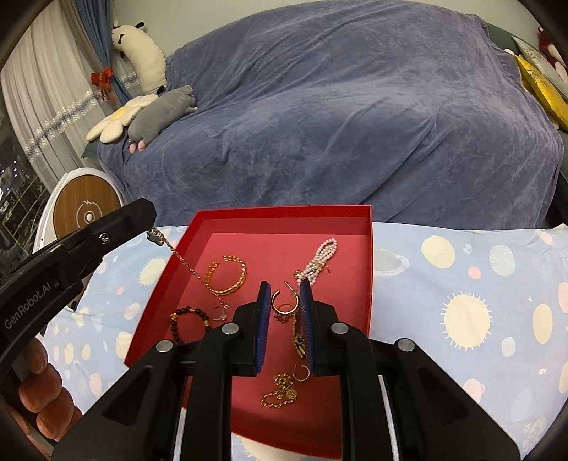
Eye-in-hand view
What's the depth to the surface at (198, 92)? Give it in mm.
1056 millimeters
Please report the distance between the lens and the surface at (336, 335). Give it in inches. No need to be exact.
3 inches
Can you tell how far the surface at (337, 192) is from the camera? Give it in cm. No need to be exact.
67 centimeters
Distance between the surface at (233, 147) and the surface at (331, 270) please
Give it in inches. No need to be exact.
24 inches
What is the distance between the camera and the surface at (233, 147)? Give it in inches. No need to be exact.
27 inches
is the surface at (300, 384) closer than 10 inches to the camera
Yes
